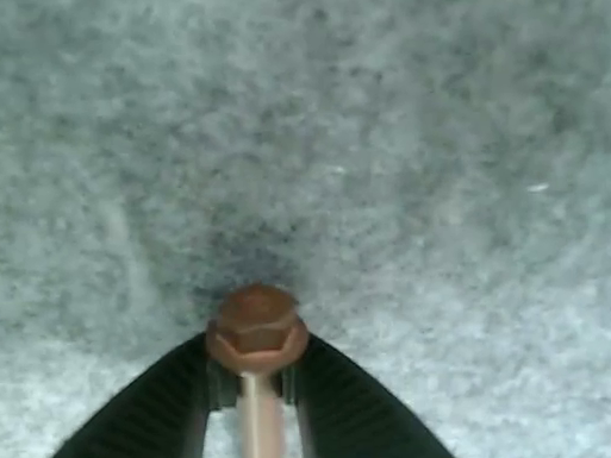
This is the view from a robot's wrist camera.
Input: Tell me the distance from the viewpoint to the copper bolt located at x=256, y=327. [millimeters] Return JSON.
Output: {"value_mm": 104}
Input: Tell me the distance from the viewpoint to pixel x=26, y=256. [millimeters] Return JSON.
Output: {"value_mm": 100}
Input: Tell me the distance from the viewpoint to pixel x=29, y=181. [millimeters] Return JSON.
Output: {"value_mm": 95}
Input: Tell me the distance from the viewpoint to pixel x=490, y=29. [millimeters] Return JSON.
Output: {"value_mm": 103}
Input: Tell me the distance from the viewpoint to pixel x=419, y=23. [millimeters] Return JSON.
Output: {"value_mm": 100}
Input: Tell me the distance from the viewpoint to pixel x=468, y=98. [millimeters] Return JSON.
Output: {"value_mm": 108}
